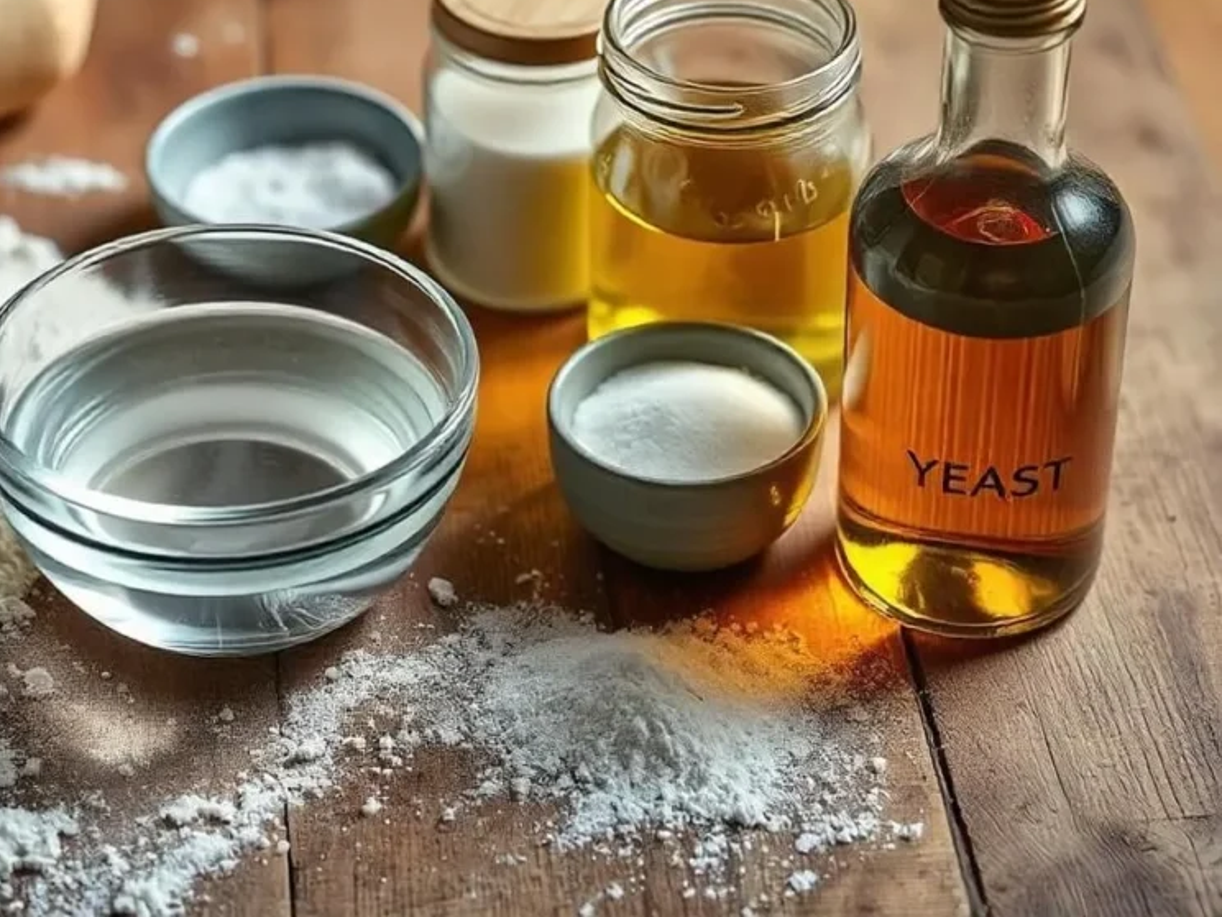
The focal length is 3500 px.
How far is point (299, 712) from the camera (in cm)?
96.2
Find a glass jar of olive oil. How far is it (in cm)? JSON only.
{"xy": [726, 153], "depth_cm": 101.6}
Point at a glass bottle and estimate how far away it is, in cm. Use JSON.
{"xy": [989, 313], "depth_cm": 91.6}
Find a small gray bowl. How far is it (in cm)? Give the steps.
Position in the image: (288, 127)
Opposite edges: (150, 153), (419, 161)
Span in the image = √((419 − 150)² + (161 − 153)²) = 269 px
Physical span ≈ 8.8 cm
Depth = focal length × physical span / span in the image = 3500 × 8.8 / 269 = 114.5 cm
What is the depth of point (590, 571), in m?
1.002
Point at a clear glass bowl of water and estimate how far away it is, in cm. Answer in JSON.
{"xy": [225, 428], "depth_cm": 103.5}
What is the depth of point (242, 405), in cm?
104.1
